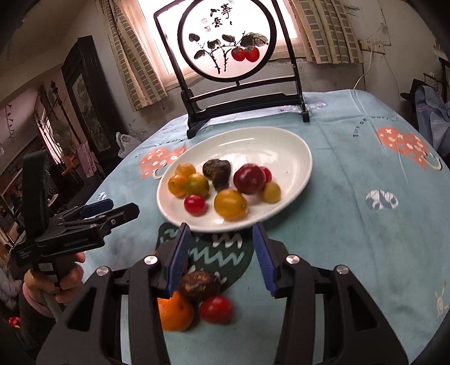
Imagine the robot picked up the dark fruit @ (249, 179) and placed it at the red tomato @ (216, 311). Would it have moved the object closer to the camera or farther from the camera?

closer

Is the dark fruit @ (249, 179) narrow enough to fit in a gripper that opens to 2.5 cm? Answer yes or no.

no

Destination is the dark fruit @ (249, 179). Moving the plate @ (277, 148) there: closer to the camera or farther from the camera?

closer

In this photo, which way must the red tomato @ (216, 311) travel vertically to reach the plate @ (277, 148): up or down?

up

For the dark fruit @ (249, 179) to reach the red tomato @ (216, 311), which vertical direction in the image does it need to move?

down

